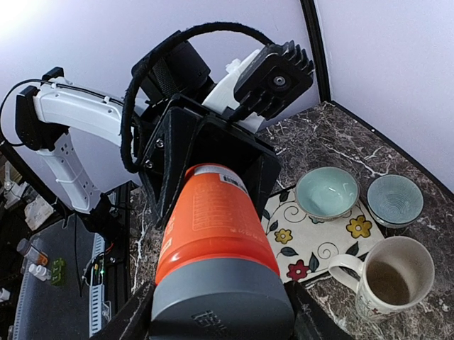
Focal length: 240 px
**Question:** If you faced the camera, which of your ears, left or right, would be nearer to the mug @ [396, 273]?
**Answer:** left

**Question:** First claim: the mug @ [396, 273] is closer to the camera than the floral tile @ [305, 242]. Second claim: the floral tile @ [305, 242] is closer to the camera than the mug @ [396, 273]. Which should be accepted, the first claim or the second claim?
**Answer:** the first claim

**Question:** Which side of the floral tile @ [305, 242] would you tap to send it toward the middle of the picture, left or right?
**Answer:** right

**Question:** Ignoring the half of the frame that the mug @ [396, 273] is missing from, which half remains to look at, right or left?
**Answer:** right

